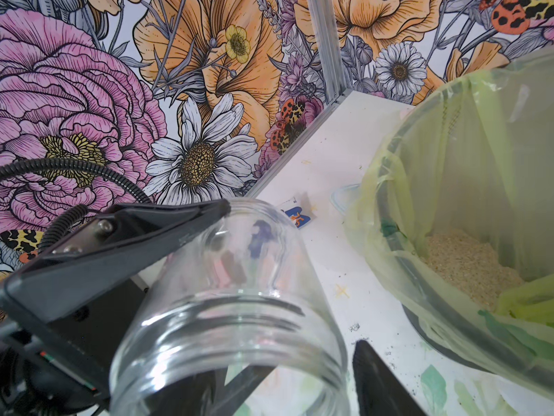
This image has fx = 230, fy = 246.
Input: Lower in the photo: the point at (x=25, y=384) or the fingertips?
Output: the point at (x=25, y=384)
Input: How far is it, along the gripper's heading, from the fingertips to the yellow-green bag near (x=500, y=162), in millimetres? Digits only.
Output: 165
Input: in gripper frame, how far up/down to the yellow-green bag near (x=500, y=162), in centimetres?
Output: up: 3.1
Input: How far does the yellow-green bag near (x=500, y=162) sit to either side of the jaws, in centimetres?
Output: right: 20.8
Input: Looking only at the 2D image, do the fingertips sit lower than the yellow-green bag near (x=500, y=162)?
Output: yes
